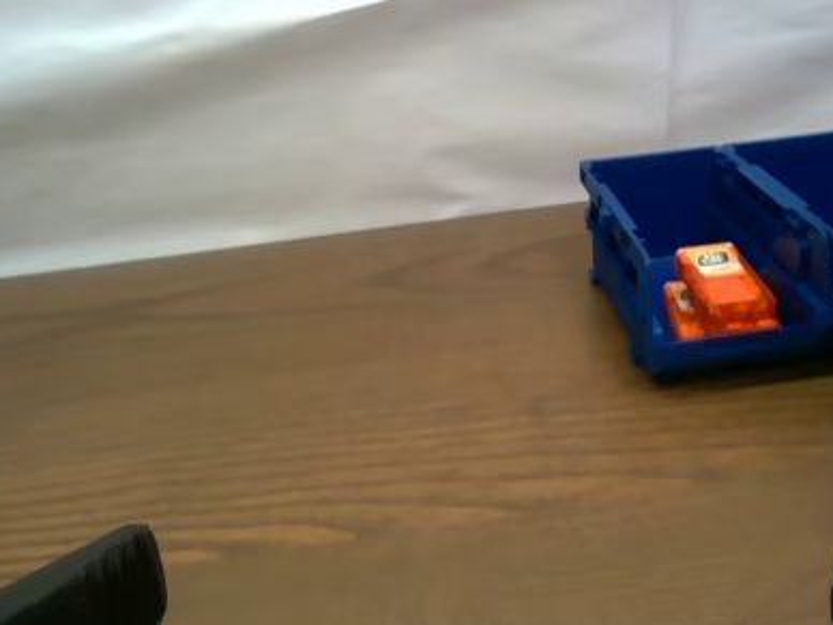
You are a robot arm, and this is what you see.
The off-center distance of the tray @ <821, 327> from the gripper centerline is 16.1cm to the right.
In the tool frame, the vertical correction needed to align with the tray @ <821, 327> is 9.4cm down.
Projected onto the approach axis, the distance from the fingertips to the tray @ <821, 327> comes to 26.4cm.
